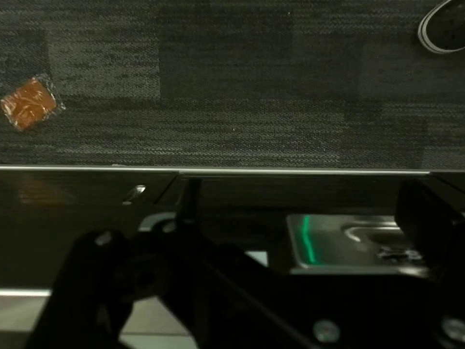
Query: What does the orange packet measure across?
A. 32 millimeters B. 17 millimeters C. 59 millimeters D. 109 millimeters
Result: D
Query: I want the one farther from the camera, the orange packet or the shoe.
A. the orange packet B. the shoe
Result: A
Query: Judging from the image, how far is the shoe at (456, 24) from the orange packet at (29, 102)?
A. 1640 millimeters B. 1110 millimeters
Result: B
